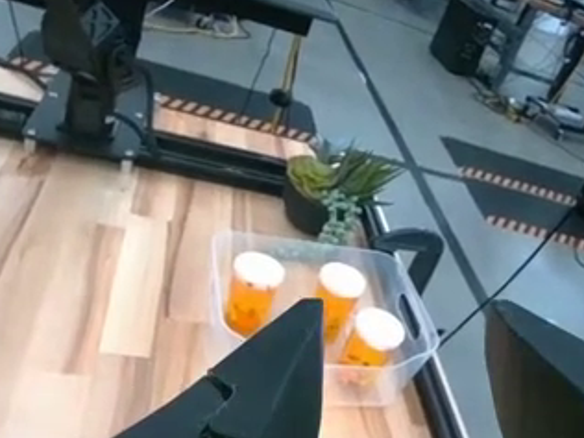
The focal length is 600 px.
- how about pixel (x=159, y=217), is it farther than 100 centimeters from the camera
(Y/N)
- N
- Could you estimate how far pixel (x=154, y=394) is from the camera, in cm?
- About 49.2 centimeters
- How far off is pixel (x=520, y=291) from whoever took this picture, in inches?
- About 99.6 inches
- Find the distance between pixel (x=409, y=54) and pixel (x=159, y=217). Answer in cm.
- About 480.3 centimeters
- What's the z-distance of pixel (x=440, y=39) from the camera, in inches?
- About 204.9 inches
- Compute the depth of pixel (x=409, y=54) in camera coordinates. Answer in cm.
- About 512.2 centimeters
